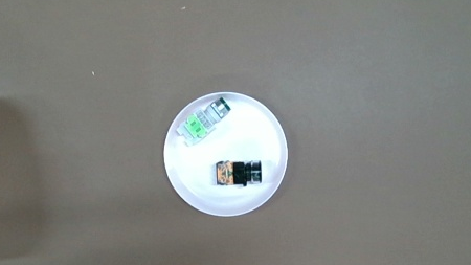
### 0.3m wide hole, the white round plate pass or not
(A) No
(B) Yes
B

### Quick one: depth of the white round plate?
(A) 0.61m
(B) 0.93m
A

